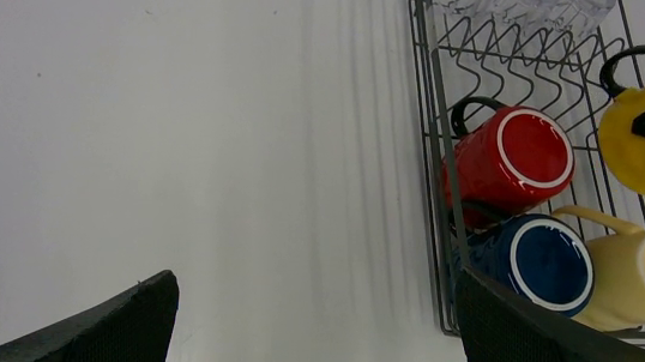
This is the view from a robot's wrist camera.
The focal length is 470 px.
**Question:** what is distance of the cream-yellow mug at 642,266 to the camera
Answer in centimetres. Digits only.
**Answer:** 34

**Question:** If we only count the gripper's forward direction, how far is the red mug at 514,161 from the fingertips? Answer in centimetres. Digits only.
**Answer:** 19

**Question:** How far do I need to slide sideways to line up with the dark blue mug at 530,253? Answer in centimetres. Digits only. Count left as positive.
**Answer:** -16

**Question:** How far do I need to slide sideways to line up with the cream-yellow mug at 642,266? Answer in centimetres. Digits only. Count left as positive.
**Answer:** -24

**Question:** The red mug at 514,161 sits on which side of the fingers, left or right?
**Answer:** right

